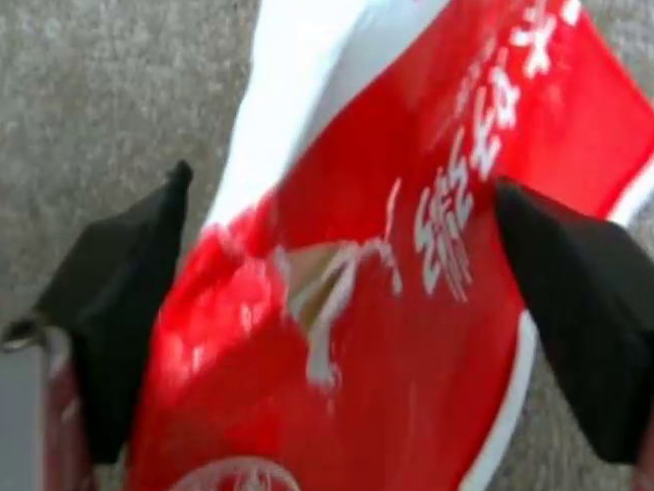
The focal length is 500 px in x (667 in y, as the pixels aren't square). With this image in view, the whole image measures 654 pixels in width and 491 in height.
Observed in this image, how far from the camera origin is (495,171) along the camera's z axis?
129mm

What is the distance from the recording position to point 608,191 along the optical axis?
145 millimetres

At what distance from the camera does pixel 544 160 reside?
0.448 feet

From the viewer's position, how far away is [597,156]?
0.142m

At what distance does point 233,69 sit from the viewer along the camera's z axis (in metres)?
0.168
